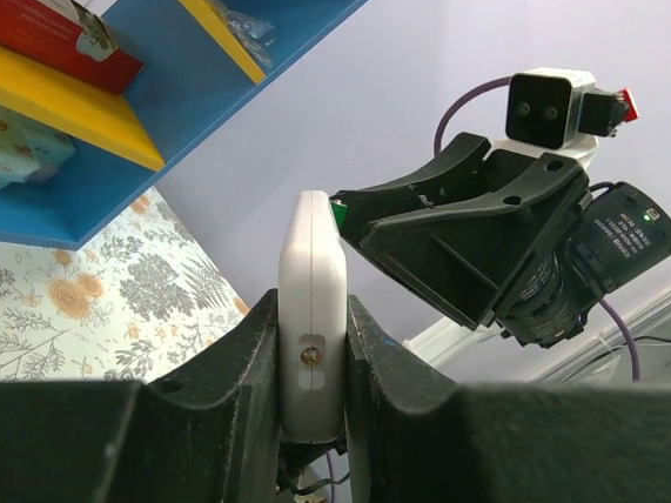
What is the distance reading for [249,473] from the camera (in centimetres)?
8.0

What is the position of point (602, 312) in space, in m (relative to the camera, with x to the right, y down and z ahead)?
(0.464, 0.105, 0.815)

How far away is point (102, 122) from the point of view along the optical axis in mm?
386

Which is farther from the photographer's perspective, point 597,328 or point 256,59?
point 597,328

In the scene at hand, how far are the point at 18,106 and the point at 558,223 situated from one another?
344mm

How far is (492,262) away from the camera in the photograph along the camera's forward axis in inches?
9.28

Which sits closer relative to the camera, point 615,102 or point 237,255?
point 615,102

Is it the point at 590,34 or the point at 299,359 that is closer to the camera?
the point at 299,359

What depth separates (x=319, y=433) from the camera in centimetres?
11.0

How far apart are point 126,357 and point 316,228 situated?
15.59 inches

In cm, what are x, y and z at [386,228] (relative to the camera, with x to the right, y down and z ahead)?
(2.1, -1.0, 19.7)

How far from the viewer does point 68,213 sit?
18.83 inches

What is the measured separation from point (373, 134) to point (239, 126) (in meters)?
0.239

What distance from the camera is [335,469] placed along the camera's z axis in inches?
26.95

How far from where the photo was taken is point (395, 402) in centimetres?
6.2

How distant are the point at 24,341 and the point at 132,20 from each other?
34.4 cm

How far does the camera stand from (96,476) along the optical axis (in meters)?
0.032

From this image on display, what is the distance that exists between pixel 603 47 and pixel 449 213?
74.1 cm

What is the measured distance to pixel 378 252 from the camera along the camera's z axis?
7.82 inches

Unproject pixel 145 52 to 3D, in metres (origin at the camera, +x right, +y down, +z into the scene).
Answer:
(-0.200, -0.209, 0.470)

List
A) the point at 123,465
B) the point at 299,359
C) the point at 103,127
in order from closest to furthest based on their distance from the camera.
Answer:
the point at 123,465 → the point at 299,359 → the point at 103,127

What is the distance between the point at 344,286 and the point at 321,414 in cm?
3.1

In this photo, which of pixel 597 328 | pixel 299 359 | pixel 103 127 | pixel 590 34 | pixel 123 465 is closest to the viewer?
pixel 123 465
